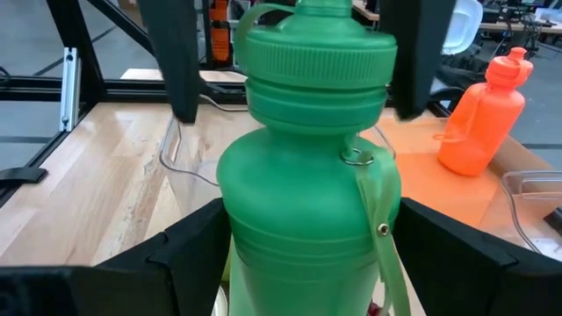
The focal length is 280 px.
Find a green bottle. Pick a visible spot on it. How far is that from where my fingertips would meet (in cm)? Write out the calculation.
Where the fingertips would meet: pixel (310, 208), depth ~ 10.9 cm
Green bottle: pixel (309, 180), depth ~ 8.6 cm
Ahead = object depth - fingertip depth = 8.6 - 10.9 = -2.3 cm
Right of the fingertips ~ -0.3 cm
Down from the fingertips ~ -1.2 cm
Total distance = sqrt(ahead**2 + right**2 + down**2) = sqrt((-2.3)**2 + (-0.3)**2 + (-1.2)**2) = 2.6 cm
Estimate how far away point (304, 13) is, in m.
0.076
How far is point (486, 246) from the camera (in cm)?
6.6
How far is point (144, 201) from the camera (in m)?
0.374
